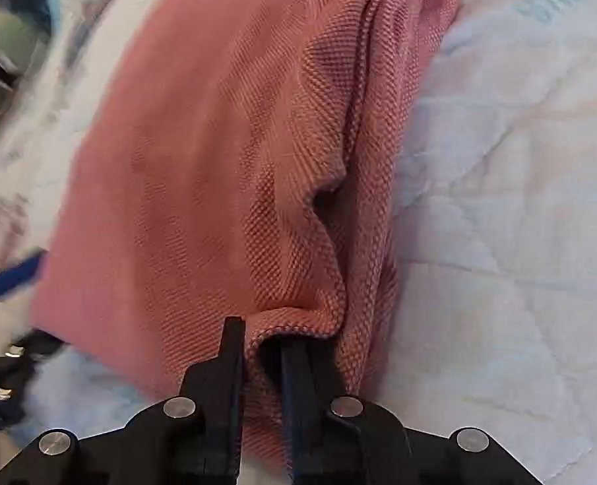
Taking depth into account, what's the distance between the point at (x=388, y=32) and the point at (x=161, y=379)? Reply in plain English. roughly 14.4 cm
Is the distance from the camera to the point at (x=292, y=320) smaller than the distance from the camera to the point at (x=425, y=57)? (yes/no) Yes.
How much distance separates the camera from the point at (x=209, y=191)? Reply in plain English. About 14.5 cm.
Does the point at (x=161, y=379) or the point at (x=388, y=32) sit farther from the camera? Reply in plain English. It would be the point at (x=161, y=379).
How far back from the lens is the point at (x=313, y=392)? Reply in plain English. Roughly 8.7 cm.
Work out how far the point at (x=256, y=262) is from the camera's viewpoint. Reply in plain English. About 12.2 cm.
